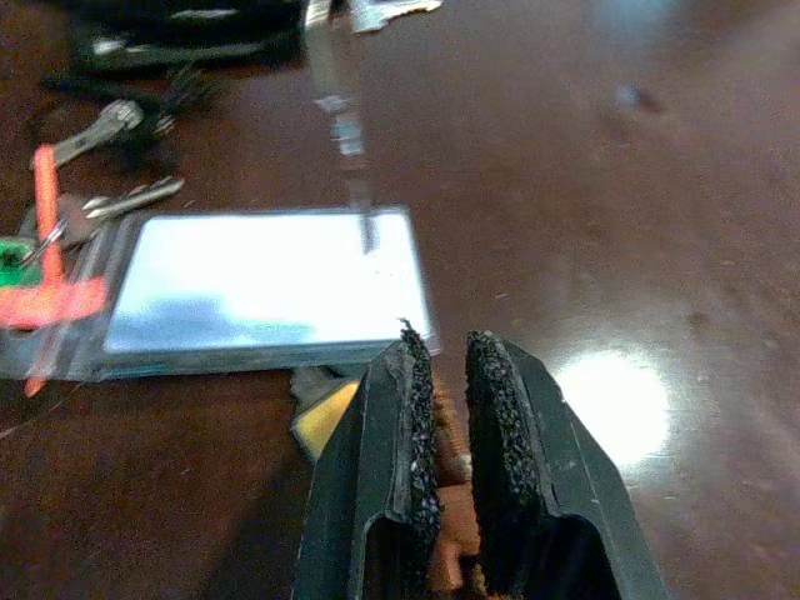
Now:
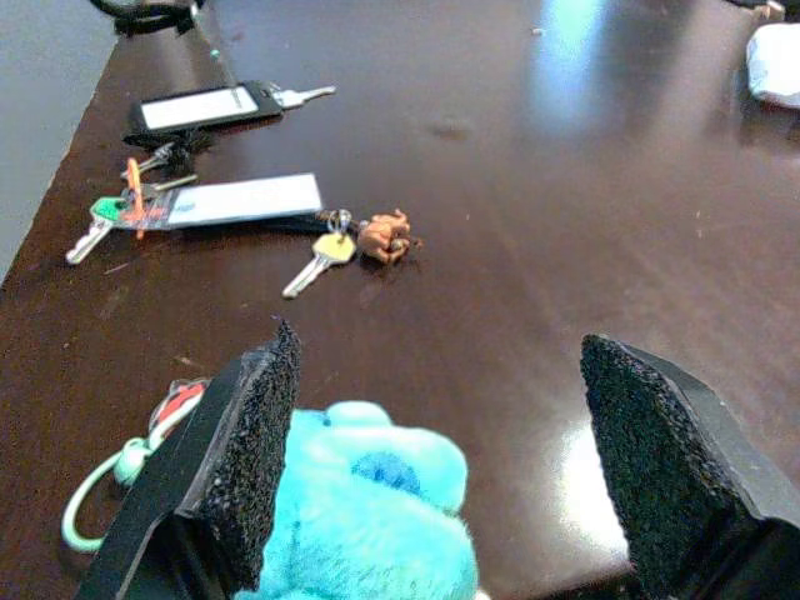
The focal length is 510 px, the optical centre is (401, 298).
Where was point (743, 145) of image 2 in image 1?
out of view
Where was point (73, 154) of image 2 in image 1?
out of view
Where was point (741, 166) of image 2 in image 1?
out of view
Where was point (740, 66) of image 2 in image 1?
out of view
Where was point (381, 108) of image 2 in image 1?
[527, 59]
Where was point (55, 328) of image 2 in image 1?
out of view
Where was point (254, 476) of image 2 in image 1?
on the gripper
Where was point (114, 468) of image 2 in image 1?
out of view
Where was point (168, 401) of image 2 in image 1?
out of view
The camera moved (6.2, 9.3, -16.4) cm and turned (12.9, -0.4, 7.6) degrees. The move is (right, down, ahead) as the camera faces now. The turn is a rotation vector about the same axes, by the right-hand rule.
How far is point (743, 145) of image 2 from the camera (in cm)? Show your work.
Match in image 1: out of view, so can't triangulate
Estimated depth ~ 35.3 cm
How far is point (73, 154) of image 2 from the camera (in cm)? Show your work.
Match in image 1: out of view, so can't triangulate
Estimated depth ~ 37.1 cm
